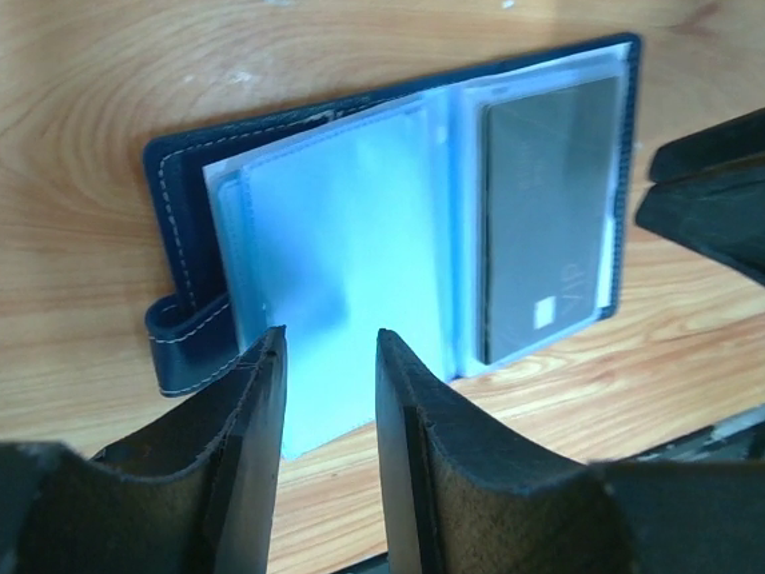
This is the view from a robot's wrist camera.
Seen from the wrist camera, should the robot steer its gripper left or right to retreat from the grey credit card at [550, 131]?
left

Which way, right or left, should the grey credit card at [550, 131] be pushed, as seen from the camera, to bring it to the middle of the picture?
left

